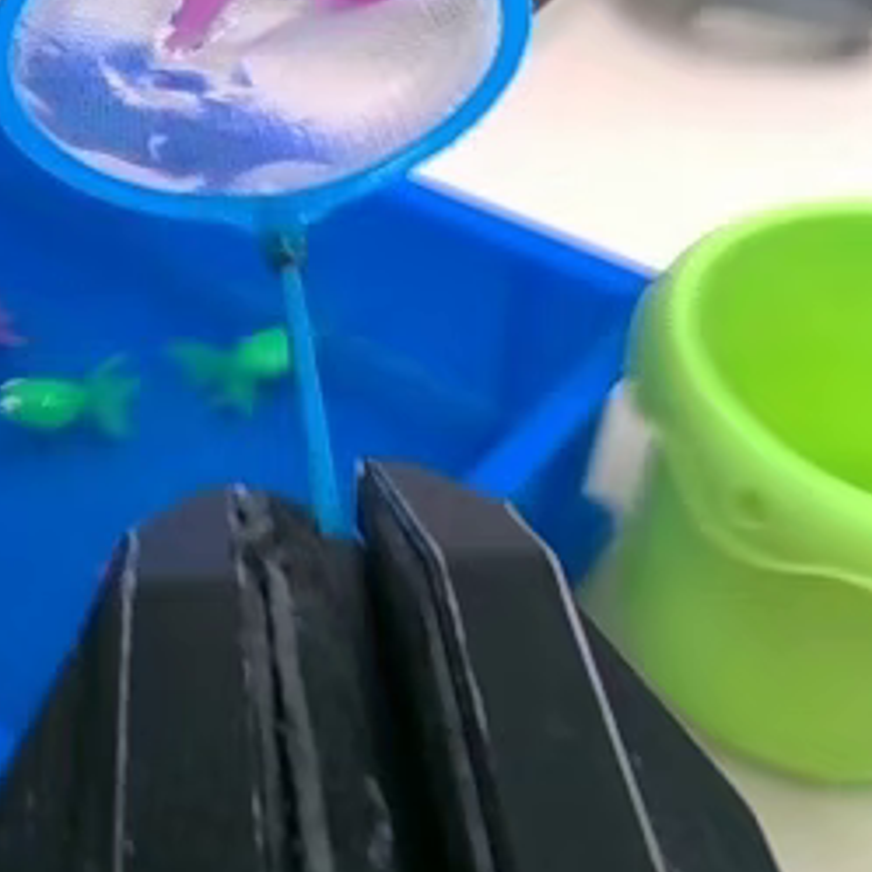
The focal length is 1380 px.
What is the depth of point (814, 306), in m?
0.29
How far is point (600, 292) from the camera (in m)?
0.32
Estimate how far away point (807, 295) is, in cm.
29.4
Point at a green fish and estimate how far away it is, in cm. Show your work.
Location: (47, 404)
Edge pixels: (2, 387), (132, 398)
Size in the image = √((132 − 2)² + (398 − 387)²) = 130 px
Real size ≈ 3.4 cm
Depth = focal length × real size ÷ size in the image = 1380 × 3.4 ÷ 130 = 36.1 cm
